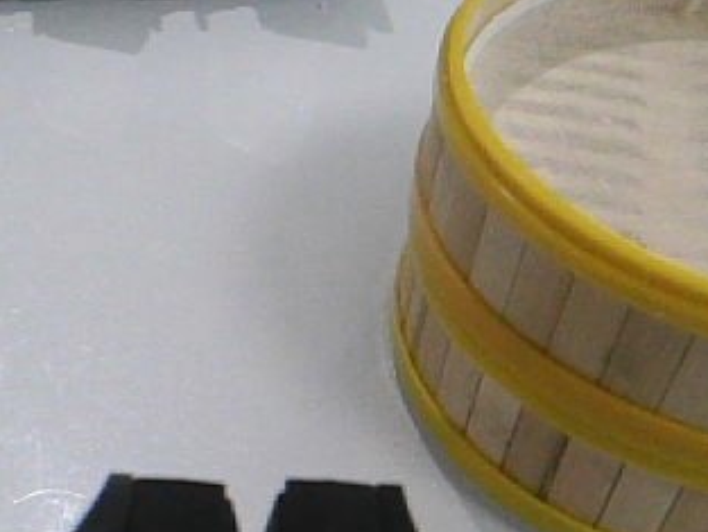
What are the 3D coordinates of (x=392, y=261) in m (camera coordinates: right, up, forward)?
(0.016, 0.002, 0.482)

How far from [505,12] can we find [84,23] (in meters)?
0.262

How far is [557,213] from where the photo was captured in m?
0.315

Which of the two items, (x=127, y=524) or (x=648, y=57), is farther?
(x=648, y=57)

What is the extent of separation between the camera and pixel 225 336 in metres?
0.440

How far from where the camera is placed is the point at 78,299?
0.445m

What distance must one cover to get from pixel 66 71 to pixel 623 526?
349 mm

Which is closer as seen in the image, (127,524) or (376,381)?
(127,524)

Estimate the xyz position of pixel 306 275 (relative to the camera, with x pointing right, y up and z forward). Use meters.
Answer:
(-0.020, -0.004, 0.470)

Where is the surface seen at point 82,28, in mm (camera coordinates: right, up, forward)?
(-144, 126, 583)

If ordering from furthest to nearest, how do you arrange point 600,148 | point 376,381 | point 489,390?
point 376,381, point 600,148, point 489,390

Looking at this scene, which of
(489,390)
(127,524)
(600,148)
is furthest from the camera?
(600,148)

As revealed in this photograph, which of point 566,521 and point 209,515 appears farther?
point 566,521

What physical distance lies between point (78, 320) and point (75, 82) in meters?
0.162

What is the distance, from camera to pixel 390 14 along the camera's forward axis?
61.9cm

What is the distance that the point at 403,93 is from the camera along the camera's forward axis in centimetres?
56.9

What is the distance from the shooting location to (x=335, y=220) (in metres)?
0.497

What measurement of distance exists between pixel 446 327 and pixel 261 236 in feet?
0.425

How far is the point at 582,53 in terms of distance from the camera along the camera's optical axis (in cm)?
43.6

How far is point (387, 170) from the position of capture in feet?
1.725

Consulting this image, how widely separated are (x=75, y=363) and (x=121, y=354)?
18mm

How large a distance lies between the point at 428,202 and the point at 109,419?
14.2 centimetres

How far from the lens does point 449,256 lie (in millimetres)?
371
